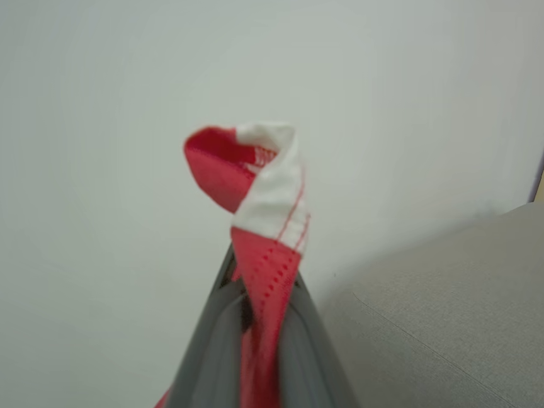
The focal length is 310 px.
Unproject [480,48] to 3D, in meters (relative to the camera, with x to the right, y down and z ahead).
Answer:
(0.564, -0.422, 0.862)

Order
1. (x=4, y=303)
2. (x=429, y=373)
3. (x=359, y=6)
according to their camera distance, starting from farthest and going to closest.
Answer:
1. (x=359, y=6)
2. (x=429, y=373)
3. (x=4, y=303)

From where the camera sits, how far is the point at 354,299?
2.079 feet

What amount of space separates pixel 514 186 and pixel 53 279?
5.341 ft

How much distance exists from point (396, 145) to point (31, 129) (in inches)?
29.49

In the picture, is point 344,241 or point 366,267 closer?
point 344,241

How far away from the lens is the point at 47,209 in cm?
39.7

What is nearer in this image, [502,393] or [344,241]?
[502,393]

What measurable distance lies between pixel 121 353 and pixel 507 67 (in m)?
1.306

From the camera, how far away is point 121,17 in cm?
38.8

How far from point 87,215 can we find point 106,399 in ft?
1.199

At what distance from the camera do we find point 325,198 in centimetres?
70.5

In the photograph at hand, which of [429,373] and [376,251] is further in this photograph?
[376,251]

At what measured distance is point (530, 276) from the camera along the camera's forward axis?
635mm

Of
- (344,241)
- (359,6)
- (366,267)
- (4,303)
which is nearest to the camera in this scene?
(4,303)

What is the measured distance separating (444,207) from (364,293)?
0.567 meters

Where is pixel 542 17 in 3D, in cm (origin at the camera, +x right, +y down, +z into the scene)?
(87.8, -60.8, 102.0)

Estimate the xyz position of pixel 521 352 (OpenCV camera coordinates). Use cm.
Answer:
(37.9, 22.6, 46.5)

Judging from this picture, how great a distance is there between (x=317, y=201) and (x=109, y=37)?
0.486m

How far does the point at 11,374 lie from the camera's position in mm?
420

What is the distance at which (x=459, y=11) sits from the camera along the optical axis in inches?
30.28

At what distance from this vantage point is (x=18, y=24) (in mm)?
330

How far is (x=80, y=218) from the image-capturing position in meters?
0.424
